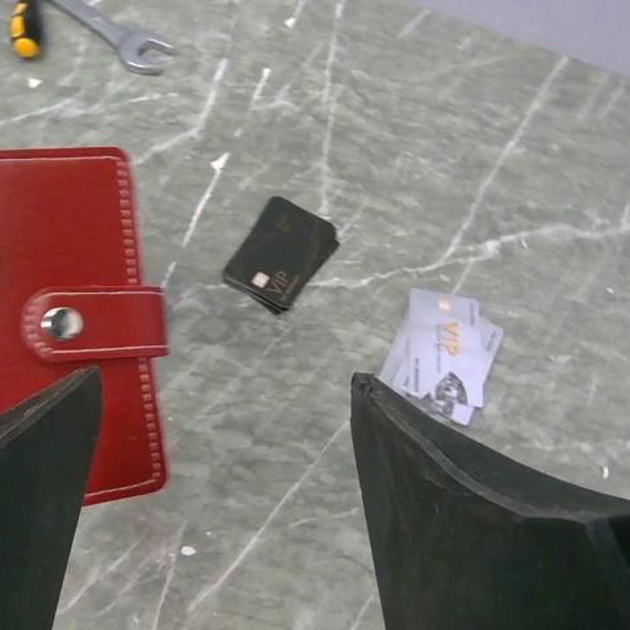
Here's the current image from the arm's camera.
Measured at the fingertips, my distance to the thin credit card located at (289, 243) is 30.2 centimetres.
